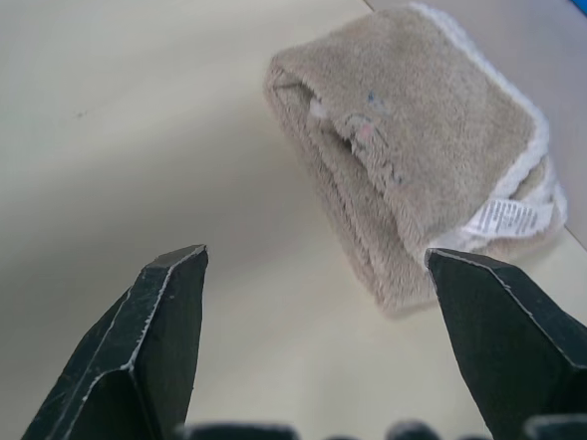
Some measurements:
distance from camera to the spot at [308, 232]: 202 millimetres
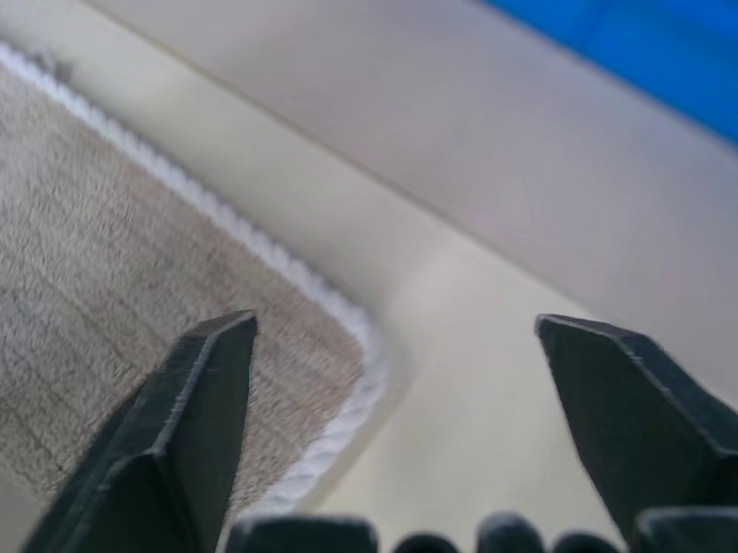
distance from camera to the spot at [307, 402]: 156 millimetres
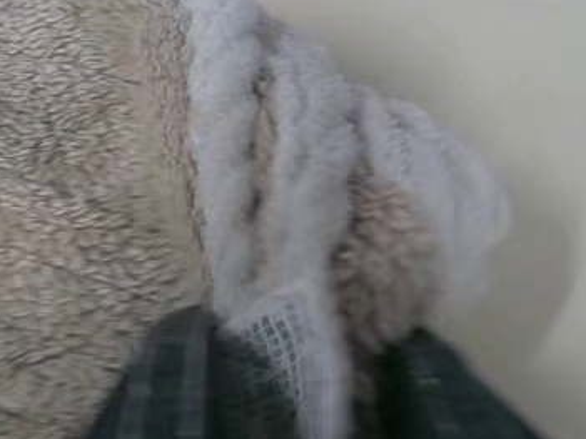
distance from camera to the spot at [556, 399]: 92 millimetres
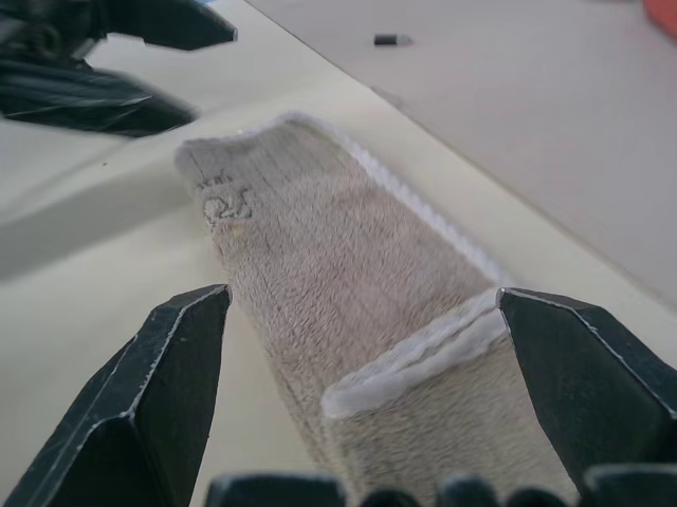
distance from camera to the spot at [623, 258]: 198 millimetres
